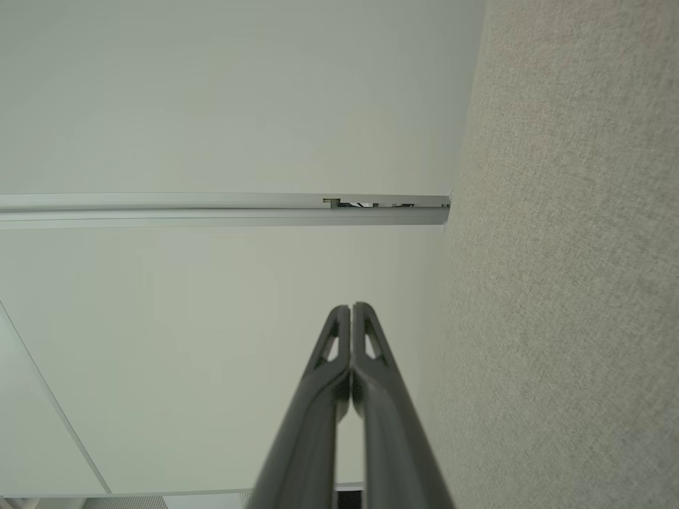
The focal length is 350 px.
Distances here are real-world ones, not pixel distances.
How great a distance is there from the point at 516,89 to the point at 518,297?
0.514 feet

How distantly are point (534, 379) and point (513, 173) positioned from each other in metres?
0.148

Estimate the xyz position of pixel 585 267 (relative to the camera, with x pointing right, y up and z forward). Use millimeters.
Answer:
(125, -7, 173)

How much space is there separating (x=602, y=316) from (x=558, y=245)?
2.07 inches

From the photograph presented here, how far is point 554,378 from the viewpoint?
0.624 feet

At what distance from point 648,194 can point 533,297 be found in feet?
0.312

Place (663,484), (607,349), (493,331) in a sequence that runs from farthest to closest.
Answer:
(493,331), (607,349), (663,484)

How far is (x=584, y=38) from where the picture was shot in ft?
0.632

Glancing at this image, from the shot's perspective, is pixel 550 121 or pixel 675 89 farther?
pixel 550 121

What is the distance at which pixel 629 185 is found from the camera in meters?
0.153

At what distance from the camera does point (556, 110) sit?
0.699ft

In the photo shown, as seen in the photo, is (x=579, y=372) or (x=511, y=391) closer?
(x=579, y=372)

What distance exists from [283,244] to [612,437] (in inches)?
20.31

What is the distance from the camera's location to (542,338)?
20.5cm

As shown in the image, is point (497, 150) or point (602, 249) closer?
point (602, 249)

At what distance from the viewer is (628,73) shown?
0.159 meters

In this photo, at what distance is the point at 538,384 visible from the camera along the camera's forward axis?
0.206 meters

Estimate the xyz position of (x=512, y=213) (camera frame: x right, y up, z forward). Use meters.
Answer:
(0.127, 0.030, 0.256)

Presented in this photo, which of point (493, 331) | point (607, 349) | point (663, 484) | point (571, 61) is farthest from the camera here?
point (493, 331)

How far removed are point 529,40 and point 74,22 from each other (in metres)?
0.561

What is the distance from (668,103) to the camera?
137mm

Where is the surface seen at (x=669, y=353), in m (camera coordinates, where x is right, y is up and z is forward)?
(0.125, -0.037, 0.124)

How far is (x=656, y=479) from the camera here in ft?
0.400
